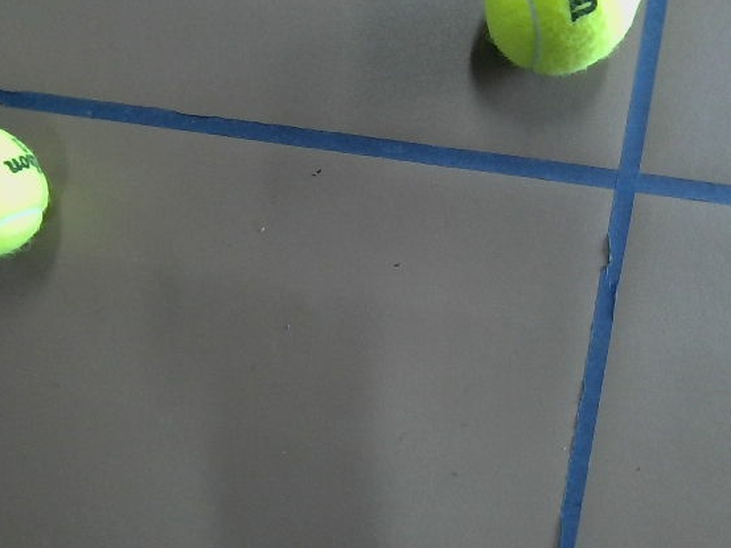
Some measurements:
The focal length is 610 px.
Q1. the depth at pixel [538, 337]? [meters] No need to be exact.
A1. about 0.32 m

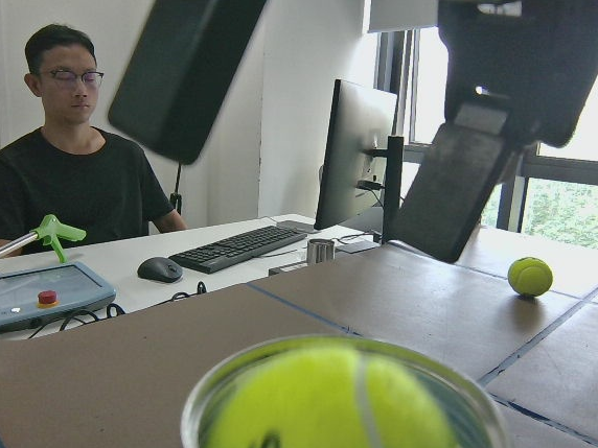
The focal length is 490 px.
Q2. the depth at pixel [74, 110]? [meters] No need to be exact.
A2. about 1.33 m

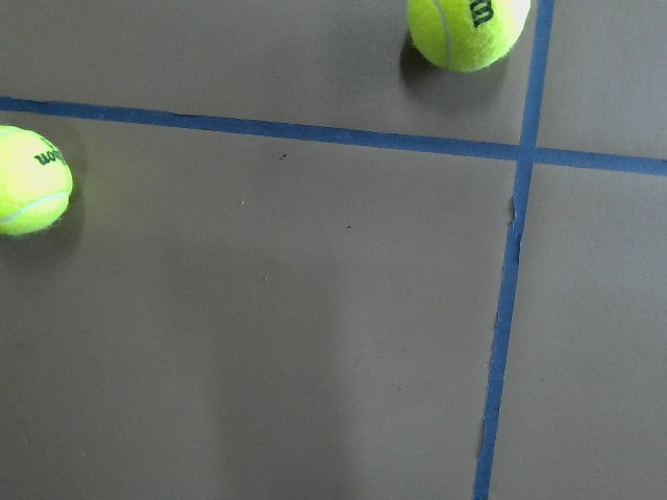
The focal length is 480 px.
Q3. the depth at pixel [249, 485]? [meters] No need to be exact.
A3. about 0.34 m

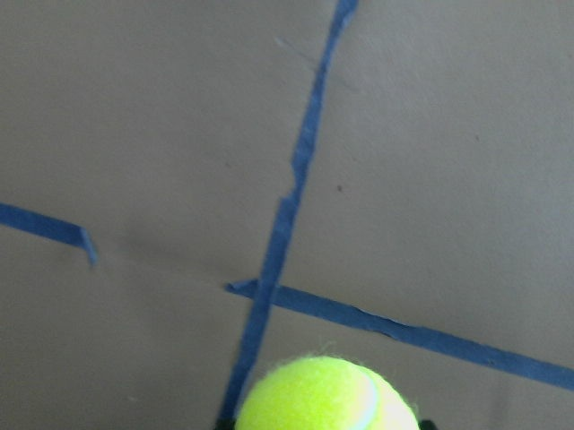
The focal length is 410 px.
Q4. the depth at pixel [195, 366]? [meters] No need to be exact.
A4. about 0.19 m

